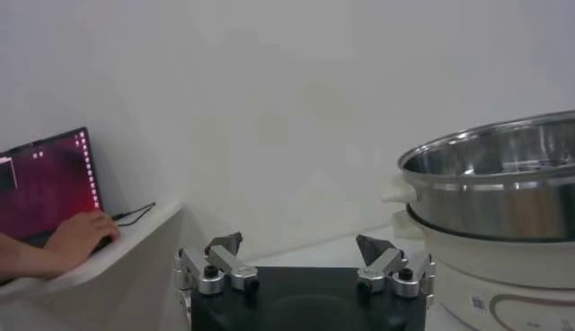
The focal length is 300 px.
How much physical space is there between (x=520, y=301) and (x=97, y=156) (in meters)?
0.91

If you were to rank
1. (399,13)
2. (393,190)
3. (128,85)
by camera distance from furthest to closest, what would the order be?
(128,85)
(399,13)
(393,190)

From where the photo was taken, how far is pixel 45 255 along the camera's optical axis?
41.9 cm

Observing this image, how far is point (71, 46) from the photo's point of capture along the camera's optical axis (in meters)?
0.74

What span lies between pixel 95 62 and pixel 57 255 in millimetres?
518

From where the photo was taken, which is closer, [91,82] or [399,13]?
[399,13]

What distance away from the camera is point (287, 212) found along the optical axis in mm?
763

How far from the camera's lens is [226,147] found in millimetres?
748

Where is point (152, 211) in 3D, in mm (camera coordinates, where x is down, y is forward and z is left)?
(110, 723, 336)

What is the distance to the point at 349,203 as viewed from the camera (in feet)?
2.45

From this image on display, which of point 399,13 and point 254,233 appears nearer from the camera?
point 399,13

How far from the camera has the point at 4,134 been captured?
31.36 inches

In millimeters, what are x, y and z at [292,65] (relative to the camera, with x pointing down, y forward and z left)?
(-240, 700, -8)

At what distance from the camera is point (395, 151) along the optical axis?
0.71 meters

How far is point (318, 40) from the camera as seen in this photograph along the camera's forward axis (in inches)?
26.97

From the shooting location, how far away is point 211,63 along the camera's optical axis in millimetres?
717

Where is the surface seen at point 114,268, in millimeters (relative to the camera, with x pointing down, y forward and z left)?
(288, 832, 496)

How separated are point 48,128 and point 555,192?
1.03m

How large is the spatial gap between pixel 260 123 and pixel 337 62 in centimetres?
23.2

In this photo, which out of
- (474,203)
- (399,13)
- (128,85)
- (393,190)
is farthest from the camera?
(128,85)

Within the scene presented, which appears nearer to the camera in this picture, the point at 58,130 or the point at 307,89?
the point at 307,89

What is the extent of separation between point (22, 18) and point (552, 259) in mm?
1129

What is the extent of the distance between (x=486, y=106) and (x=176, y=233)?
2.728 ft
